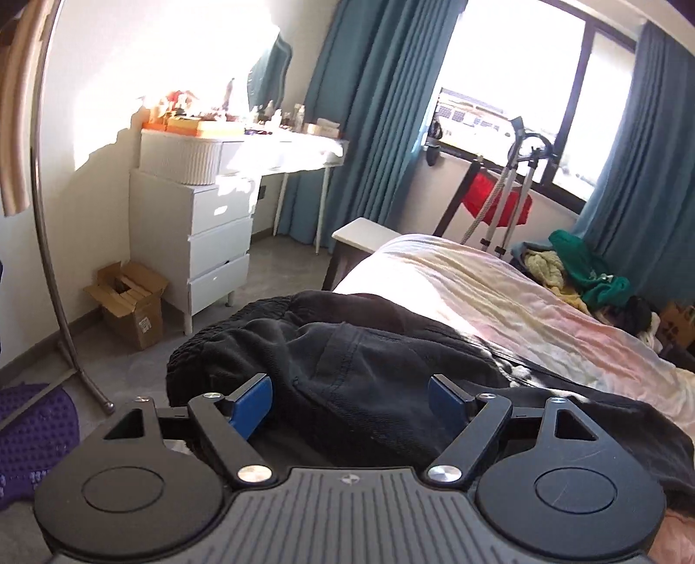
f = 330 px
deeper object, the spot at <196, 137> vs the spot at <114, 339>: the spot at <114, 339>
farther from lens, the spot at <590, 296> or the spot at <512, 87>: the spot at <512, 87>
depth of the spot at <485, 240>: 1.55 m
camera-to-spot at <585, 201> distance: 1.62 m
